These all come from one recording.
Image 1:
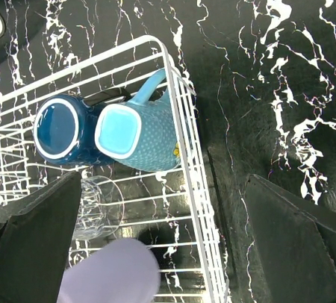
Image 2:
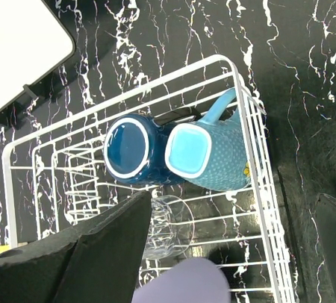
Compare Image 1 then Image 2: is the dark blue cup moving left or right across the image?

right

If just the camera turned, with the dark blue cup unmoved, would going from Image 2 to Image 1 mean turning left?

no

